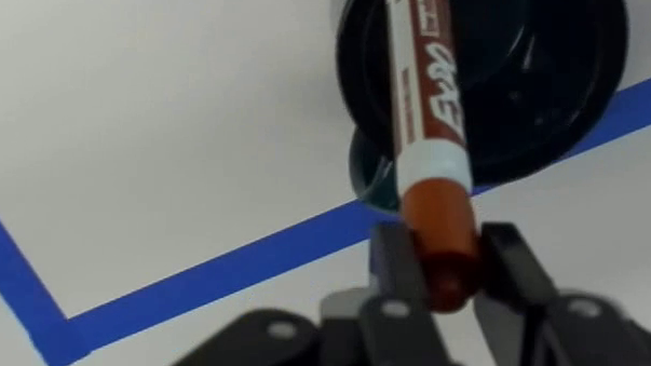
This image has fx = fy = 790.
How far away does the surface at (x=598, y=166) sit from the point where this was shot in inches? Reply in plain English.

The camera is 16.2 in from the surface at (x=598, y=166).

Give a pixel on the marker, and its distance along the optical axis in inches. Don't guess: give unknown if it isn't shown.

(x=428, y=62), 8.5 in

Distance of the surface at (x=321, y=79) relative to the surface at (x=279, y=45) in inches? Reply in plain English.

Close to 1.0 in.

